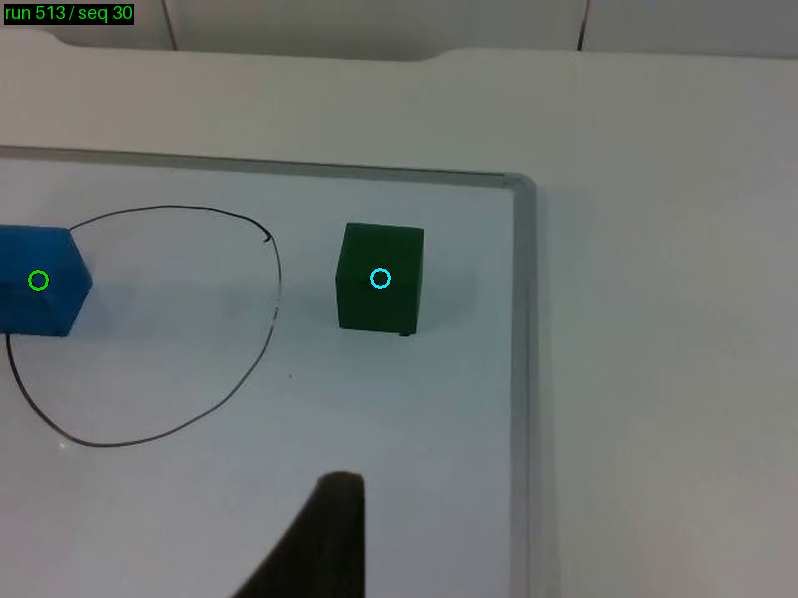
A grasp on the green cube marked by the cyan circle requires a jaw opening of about 0.050 m.
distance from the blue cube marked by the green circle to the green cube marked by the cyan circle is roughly 0.199 m
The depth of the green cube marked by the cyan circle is 0.449 m.
